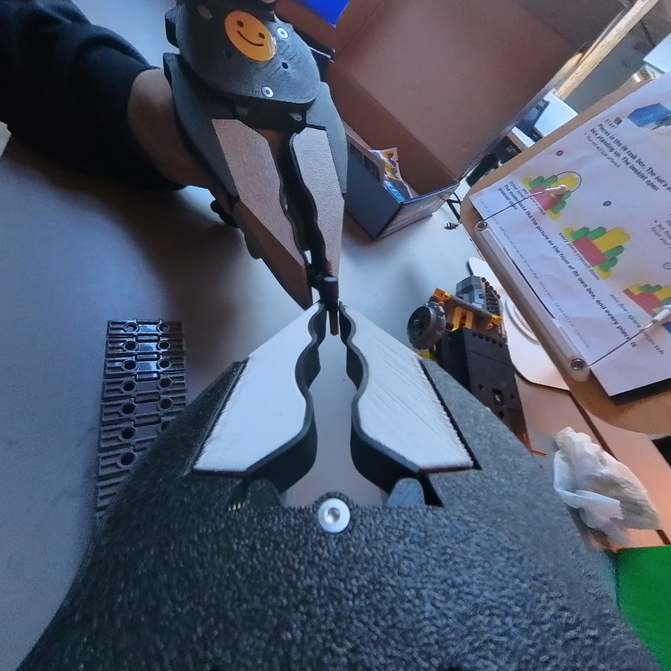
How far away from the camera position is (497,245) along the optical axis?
0.34 metres

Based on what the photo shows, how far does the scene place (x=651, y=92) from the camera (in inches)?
11.89

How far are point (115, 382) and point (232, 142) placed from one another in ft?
0.45

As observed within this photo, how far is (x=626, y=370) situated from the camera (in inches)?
10.46

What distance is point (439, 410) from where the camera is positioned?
0.08 m

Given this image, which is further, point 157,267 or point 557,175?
point 557,175

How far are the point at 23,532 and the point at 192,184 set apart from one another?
0.21 metres

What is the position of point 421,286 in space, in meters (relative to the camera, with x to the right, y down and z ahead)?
(0.109, -0.062, 0.356)

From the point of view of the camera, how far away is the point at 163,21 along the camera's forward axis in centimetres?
38.5

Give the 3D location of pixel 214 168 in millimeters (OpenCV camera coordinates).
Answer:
(-58, -79, 134)

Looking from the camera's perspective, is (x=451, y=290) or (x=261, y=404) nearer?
(x=261, y=404)

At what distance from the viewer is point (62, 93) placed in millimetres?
177

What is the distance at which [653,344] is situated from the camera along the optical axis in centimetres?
26.3

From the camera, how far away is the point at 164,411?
15.0cm

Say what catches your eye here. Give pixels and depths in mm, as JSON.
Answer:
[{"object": "small black pin", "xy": [326, 281], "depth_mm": 143}, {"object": "small blue box", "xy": [381, 203], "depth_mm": 328}, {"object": "board", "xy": [581, 254], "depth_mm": 306}, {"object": "orange smiley sticker", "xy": [249, 34], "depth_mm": 145}, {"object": "cardboard box", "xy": [435, 91], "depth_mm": 461}]

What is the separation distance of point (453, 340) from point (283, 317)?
14.3 centimetres

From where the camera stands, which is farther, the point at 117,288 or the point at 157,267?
the point at 157,267

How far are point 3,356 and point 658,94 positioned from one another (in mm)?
592
